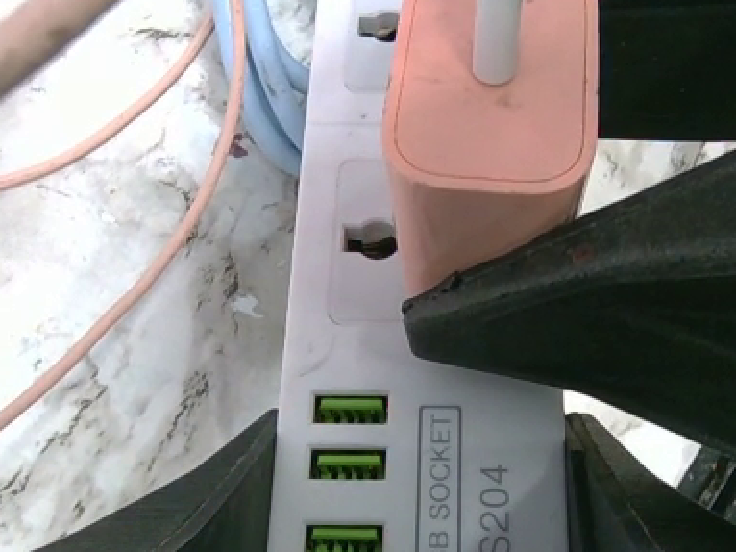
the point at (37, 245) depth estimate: 212 mm.
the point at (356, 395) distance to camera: 129 mm.
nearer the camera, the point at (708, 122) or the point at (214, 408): The point at (708, 122).
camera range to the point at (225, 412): 227 mm.
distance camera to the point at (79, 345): 214 mm.
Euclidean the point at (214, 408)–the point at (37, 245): 64 mm.
